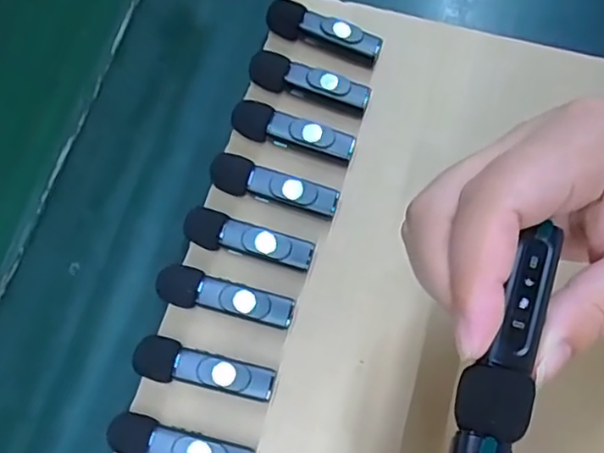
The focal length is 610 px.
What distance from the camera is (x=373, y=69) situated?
1.116ft

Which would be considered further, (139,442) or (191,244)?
(191,244)

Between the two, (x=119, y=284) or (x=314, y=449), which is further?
(x=119, y=284)

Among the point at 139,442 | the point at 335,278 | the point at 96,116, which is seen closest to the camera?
the point at 139,442

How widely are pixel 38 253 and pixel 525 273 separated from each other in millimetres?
248

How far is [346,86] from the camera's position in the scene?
322 millimetres

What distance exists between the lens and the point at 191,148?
12.69 inches

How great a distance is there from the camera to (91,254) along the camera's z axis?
307 millimetres

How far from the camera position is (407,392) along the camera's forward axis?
0.907 ft

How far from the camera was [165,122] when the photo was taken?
1.094ft

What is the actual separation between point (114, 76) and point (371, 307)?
0.649 feet

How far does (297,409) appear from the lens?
0.908 feet

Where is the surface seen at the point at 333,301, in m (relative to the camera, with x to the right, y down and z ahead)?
(0.015, 0.036, 0.294)

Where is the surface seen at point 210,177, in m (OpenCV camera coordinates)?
(-0.046, -0.024, 0.309)

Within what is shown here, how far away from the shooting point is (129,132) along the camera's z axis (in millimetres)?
336

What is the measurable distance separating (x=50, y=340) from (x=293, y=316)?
0.118m

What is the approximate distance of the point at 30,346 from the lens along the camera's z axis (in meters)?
0.296

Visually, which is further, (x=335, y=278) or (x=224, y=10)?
(x=224, y=10)

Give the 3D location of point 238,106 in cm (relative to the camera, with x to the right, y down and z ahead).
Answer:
(-3.3, -6.2, 32.1)

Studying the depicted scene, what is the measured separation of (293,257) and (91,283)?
0.331 ft

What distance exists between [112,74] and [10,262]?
11.9 cm

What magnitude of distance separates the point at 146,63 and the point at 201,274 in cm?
13.8

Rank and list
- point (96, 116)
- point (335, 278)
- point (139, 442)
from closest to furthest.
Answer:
point (139, 442) → point (335, 278) → point (96, 116)
